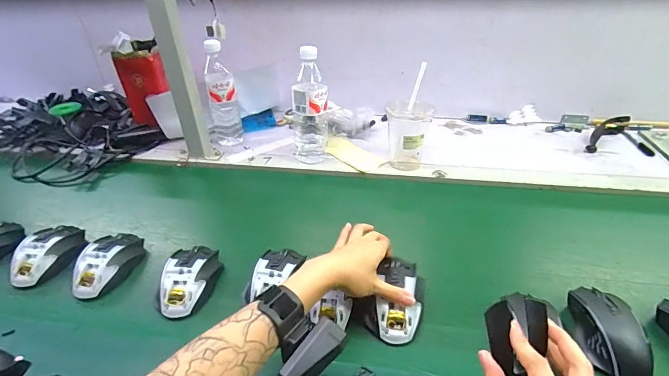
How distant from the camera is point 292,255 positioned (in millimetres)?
540

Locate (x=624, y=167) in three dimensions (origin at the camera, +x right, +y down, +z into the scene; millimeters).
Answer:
(564, -39, 733)

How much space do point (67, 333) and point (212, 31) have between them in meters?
0.477

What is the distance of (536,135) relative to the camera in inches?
34.48

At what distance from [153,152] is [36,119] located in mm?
340

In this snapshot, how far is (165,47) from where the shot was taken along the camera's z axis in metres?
0.680

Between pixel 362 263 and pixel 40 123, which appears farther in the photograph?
pixel 40 123

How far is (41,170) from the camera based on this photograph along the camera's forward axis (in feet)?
2.582

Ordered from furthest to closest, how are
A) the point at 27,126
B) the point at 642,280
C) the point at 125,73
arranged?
the point at 27,126
the point at 125,73
the point at 642,280

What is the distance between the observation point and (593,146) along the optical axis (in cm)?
80.7

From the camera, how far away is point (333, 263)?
414 millimetres

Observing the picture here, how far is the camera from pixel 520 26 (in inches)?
32.78

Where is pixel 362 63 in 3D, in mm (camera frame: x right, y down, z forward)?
(68, -304, 923)

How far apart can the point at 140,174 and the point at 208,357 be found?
575 mm

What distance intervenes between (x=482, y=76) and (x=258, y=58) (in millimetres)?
531

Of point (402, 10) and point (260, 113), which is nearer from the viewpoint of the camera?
point (402, 10)

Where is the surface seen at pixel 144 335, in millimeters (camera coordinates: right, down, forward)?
(-237, 184, 469)

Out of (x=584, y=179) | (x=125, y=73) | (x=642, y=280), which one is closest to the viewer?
(x=642, y=280)

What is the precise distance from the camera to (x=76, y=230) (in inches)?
23.89

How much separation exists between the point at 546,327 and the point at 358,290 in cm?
18.4

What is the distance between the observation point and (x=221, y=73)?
2.606 ft

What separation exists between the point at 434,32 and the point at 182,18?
0.536 m

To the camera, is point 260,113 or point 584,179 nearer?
point 584,179
